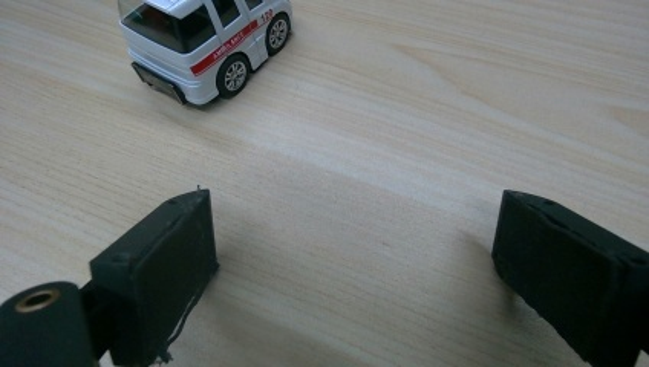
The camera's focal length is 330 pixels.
(1) Does the surface at [147, 45] or the surface at [501, 49] sit farther from the camera? Answer in JSON.
Solution: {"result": "surface at [501, 49]"}
(2) What's the distance to the small white toy car at [202, 42] from the camera position in inches? A rough figure will do. Answer in JSON.
Solution: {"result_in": 4}
(3) The surface at [268, 43] is how far from the camera in inches? A rough figure will do. Answer in JSON.
Solution: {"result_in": 5}
